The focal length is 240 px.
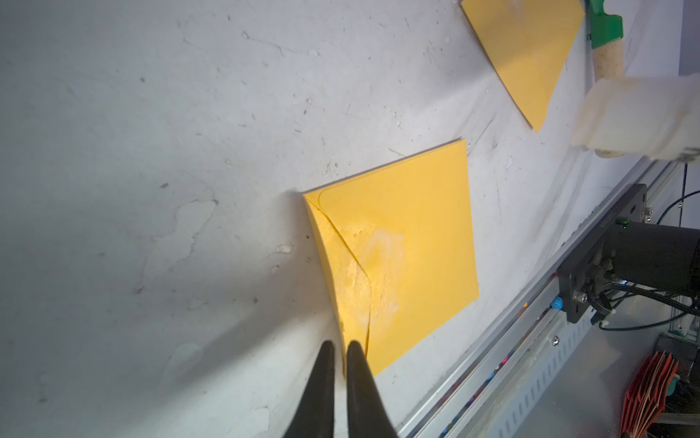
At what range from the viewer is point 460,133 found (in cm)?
15.5

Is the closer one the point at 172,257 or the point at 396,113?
the point at 172,257

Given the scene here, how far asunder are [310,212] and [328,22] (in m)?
0.078

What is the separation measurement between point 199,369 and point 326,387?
65 millimetres

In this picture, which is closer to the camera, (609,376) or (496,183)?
(496,183)

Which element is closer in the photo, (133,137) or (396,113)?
(133,137)

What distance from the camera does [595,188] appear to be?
263mm

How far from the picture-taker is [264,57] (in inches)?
3.85

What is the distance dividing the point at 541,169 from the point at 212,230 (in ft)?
0.806

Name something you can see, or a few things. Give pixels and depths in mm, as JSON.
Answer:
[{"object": "envelope", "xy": [409, 257], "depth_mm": 146}]

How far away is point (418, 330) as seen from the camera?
0.519ft

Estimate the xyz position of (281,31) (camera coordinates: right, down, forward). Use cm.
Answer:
(-2.5, -7.0, 9.9)

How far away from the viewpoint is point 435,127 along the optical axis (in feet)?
0.472

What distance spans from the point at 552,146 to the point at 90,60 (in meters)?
0.288

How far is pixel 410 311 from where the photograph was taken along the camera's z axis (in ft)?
0.499

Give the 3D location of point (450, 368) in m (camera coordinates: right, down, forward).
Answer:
(0.079, 0.106, 0.183)

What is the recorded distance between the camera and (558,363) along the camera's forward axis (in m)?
0.273

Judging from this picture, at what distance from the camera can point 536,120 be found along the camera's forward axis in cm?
18.7
